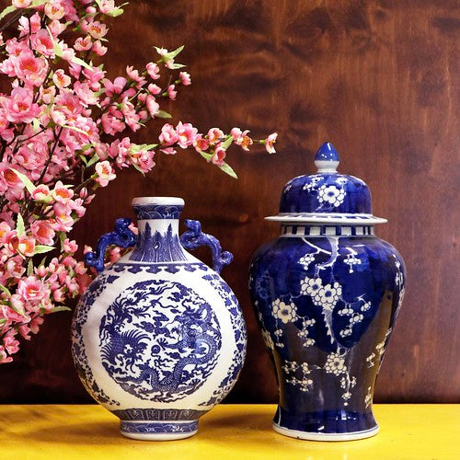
The blue and white vase at (327,303) has a width of 0.18 meters.
The vector from the blue and white vase at (327,303) to the vase neck at (157,234) has a length of 0.22 meters.
From one end to the other, the vase foot at (326,435) is roughly 0.12 meters.
In the real world, the longest dimension of the blue and white vase at (327,303) is about 0.36 meters.
The vase handle at (207,240) has a depth from the camera of 1.57 meters.
